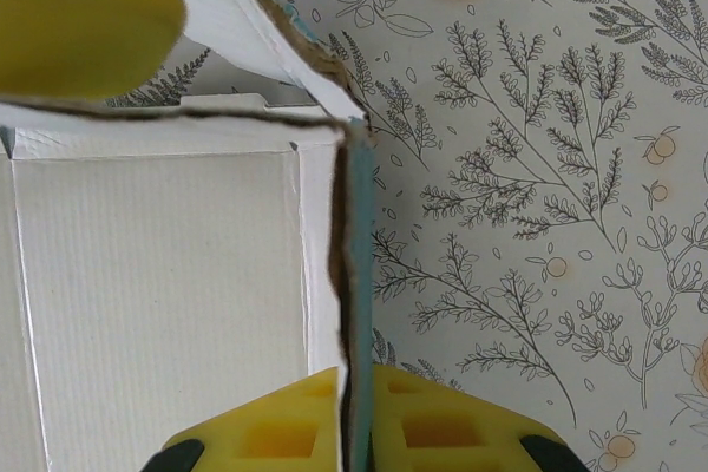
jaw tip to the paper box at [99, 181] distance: 0.167 m
